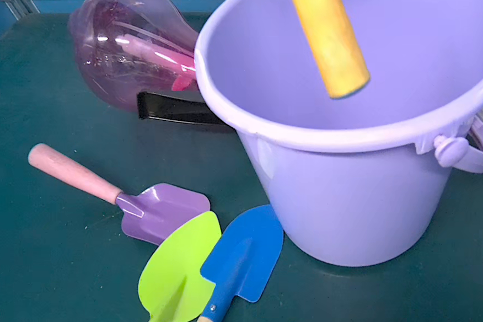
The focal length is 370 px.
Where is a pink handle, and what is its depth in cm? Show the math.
Position in the image: (48, 160)
Opposite edges: (30, 150), (116, 197)
Apparent size = sqrt((116 - 30)^2 + (197 - 150)^2) = 98 px
Actual size: about 10.1 cm
Depth = focal length * actual size / apparent size = 370 * 10.1 / 98 = 38.1 cm
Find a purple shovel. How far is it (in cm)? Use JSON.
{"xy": [166, 205], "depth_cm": 41.5}
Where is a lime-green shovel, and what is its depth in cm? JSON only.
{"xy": [173, 288], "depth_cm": 35.5}
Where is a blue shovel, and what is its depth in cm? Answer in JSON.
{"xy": [239, 265], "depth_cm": 36.0}
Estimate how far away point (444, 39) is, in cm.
30.0
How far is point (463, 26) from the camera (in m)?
0.278
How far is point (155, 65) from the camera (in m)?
0.440
